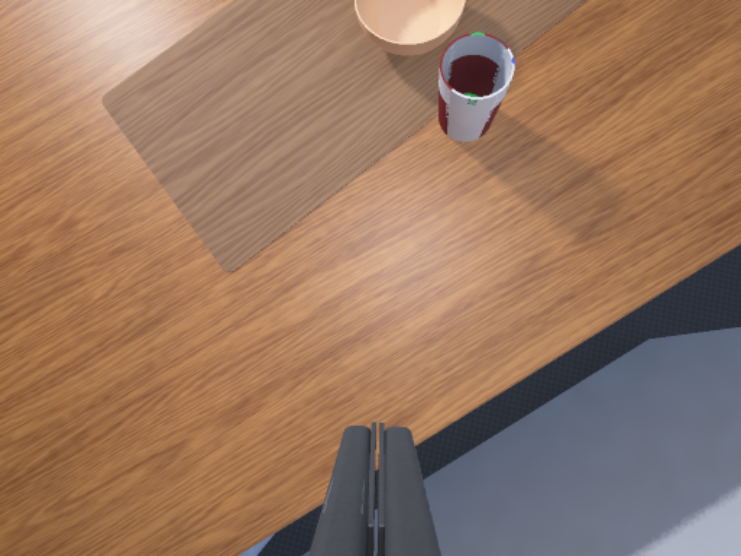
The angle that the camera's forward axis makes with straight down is 12°.
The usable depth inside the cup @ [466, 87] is 7.0 centimeters.
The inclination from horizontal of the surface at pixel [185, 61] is 0°.
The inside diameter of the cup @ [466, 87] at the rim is 5.0 centimeters.
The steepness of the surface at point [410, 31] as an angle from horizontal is 0°.
